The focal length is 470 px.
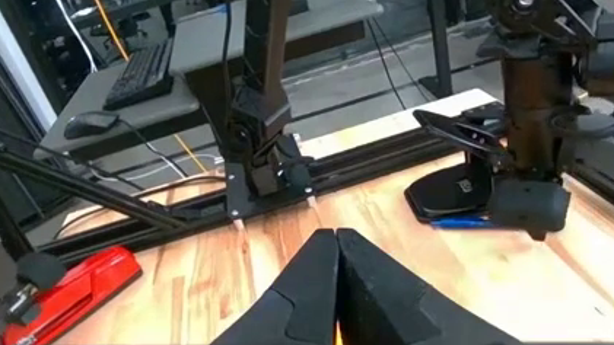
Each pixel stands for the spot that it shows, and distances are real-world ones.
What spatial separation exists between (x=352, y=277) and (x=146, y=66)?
1.209m

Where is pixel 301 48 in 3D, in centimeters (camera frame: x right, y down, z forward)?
(-1.3, -25.1, 95.2)

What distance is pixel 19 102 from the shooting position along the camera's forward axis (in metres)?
2.897

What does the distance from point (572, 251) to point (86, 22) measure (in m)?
3.578

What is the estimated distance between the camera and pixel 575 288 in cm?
44.0

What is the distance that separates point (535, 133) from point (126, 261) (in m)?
0.490

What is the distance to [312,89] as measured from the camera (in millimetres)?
3371

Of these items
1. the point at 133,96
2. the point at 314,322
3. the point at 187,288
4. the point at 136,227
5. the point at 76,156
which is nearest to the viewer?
the point at 314,322

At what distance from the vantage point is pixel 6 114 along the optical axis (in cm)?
279.8

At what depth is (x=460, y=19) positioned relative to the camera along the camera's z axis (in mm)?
3565

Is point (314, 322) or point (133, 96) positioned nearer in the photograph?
point (314, 322)

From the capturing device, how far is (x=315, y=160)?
72.3 centimetres

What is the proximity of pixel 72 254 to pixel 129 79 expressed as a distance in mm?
581

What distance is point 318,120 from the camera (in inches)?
114.48

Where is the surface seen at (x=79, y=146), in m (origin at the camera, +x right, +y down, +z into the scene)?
(-0.447, -0.052, 0.911)

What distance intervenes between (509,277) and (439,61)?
2.442m

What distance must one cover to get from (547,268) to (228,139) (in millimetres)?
403

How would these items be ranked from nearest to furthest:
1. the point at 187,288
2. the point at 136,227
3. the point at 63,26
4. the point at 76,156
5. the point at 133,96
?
the point at 187,288
the point at 136,227
the point at 76,156
the point at 133,96
the point at 63,26

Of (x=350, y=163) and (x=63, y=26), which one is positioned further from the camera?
(x=63, y=26)

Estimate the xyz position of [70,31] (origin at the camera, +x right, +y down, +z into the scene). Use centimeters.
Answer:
(-169.7, -101.5, 331.1)

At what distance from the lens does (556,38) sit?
0.400 meters

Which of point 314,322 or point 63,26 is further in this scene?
point 63,26

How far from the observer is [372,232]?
57.7 cm
